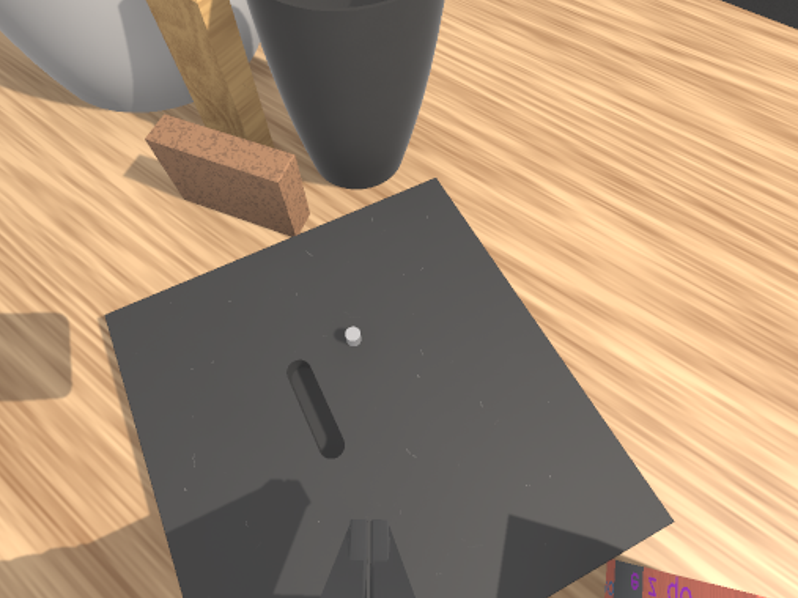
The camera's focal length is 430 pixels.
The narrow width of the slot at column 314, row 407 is 11 mm.
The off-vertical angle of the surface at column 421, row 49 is 5°.
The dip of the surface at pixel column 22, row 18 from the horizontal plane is 87°.
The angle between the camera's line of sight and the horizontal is 64°.
